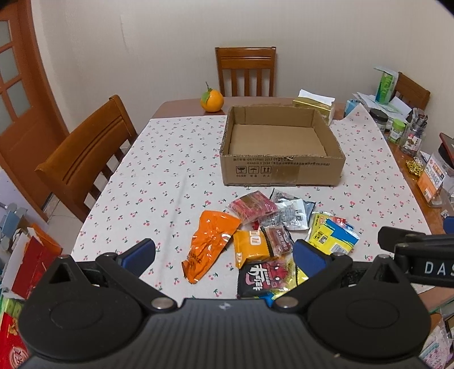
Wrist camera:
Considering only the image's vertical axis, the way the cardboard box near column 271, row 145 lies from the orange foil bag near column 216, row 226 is up.
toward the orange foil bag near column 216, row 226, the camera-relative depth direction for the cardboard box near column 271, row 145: closer
